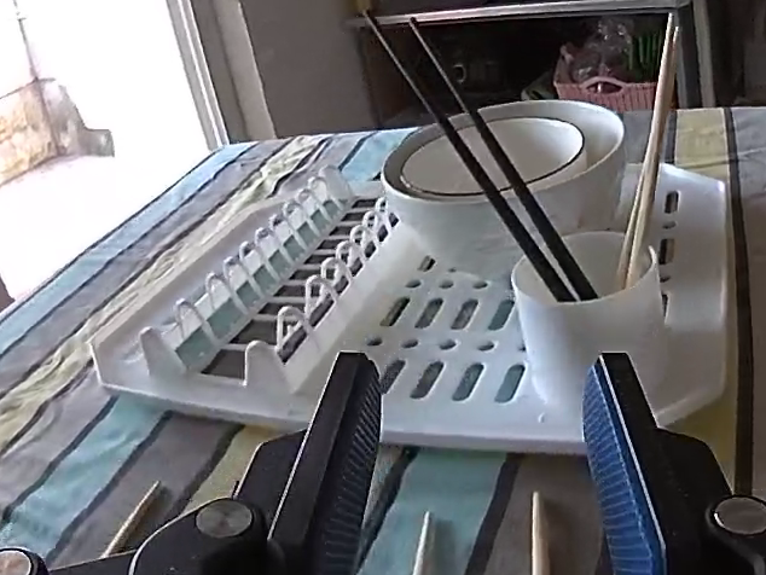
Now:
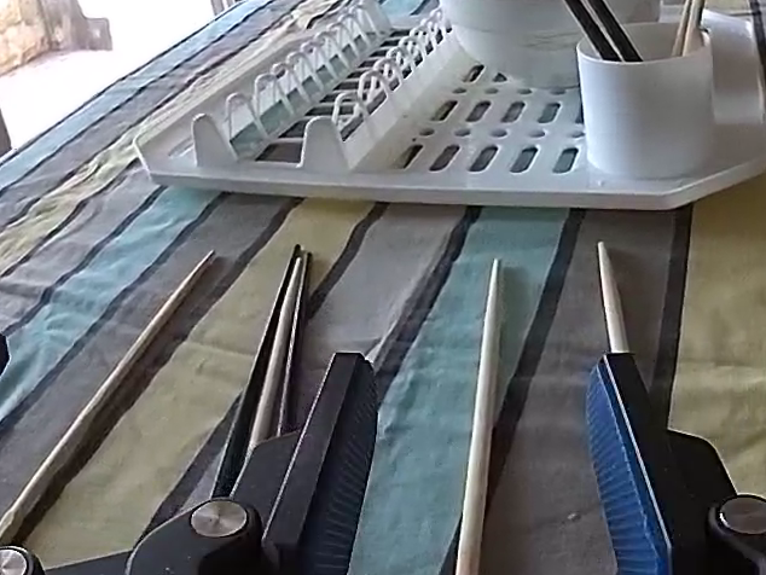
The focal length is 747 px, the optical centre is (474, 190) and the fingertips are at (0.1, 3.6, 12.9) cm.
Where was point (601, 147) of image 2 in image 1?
[543, 379]
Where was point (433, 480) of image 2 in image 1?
out of view
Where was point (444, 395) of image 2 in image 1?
out of view
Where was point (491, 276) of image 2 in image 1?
[421, 531]
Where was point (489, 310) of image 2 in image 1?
[415, 573]
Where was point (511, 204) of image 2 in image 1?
[447, 447]
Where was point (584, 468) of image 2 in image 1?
out of view
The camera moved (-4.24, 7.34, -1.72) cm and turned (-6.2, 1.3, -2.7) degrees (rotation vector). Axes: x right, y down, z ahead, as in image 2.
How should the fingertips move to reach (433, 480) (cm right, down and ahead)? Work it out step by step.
Match in image 1: out of view, so can't triangulate
Depth ≈ 23.2 cm
Right of the camera ≈ -1.4 cm
Down from the camera ≈ 9.5 cm
From the fingertips = (right, down, depth) - fingertips = (-1.4, 9.5, 23.2) - (0.1, 3.6, 12.9) = (-1.5, 5.9, 10.3) cm
Between the fingers? no
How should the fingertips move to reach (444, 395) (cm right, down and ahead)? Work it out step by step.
Match in image 1: out of view, so can't triangulate
Depth ≈ 26.5 cm
Right of the camera ≈ -1.1 cm
Down from the camera ≈ 7.5 cm
From the fingertips = (right, down, depth) - fingertips = (-1.1, 7.5, 26.5) - (0.1, 3.6, 12.9) = (-1.2, 3.9, 13.6) cm
Between the fingers? no
